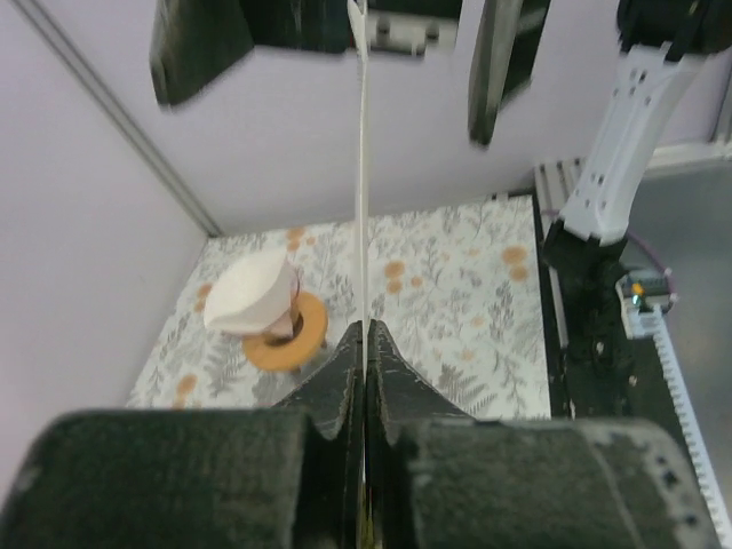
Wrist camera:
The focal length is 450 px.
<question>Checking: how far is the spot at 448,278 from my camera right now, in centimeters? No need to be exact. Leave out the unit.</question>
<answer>74</answer>
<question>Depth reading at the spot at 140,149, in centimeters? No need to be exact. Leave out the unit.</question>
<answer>89</answer>
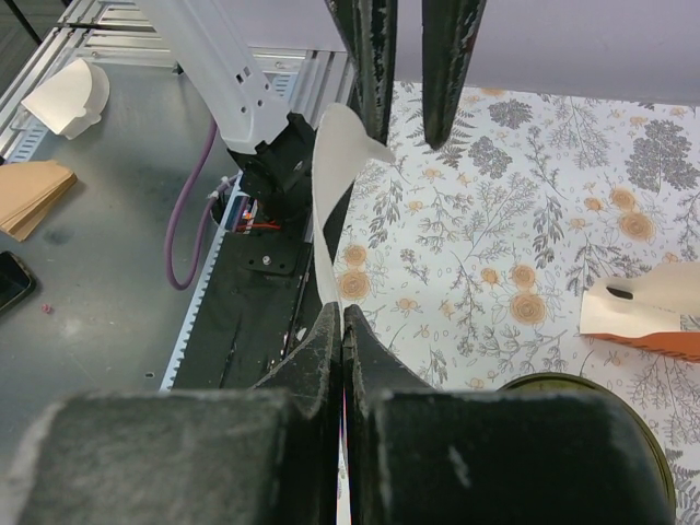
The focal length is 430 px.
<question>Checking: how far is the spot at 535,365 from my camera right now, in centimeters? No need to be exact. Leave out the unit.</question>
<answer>46</answer>
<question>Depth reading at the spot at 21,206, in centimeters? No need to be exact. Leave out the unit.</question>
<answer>58</answer>
